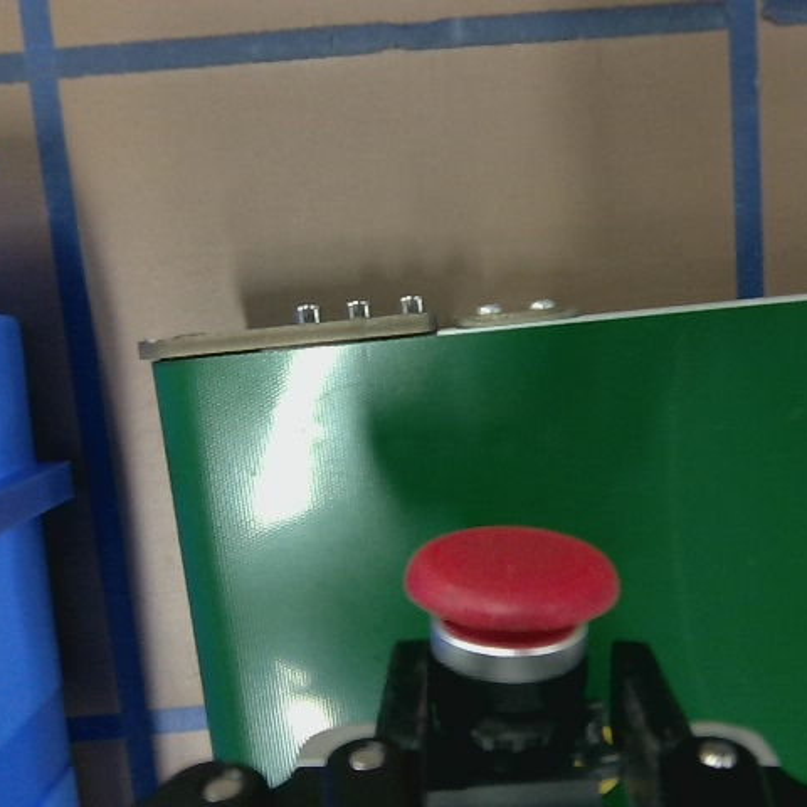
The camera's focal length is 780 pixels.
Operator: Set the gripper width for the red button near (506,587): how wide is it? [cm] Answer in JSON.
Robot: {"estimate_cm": 4.2}
